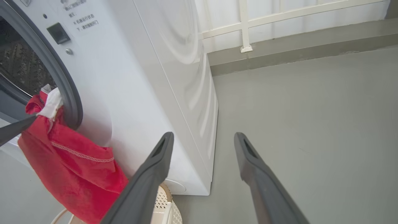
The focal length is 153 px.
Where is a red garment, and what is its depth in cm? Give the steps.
Pixel: (71, 174)
Edges: (41, 182), (88, 139)
Apparent span = sqrt((88 - 41)^2 + (182 - 139)^2) = 64 px
True span: about 9.4 cm
Distance from the camera = focal length * true span / apparent span = 153 * 9.4 / 64 = 22.5 cm
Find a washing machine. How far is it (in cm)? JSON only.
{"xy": [140, 78], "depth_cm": 17.2}
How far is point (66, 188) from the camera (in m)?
0.244
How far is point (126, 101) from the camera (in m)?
0.198
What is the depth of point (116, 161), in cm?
31.3
